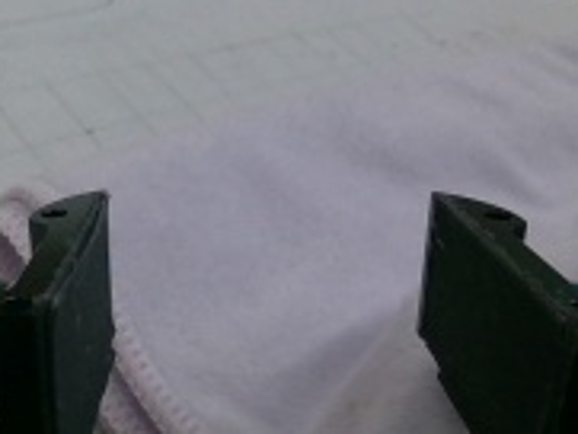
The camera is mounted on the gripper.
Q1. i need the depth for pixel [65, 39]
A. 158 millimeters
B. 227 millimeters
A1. B.

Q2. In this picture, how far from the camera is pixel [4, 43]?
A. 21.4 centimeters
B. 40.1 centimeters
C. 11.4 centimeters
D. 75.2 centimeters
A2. A.

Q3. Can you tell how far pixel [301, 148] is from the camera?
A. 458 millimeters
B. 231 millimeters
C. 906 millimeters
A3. B.

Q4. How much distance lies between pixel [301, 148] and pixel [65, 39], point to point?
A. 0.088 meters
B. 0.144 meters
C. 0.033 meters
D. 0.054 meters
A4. A.

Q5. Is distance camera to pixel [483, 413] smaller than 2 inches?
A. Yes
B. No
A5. B.

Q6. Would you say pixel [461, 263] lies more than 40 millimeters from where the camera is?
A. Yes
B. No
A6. A.

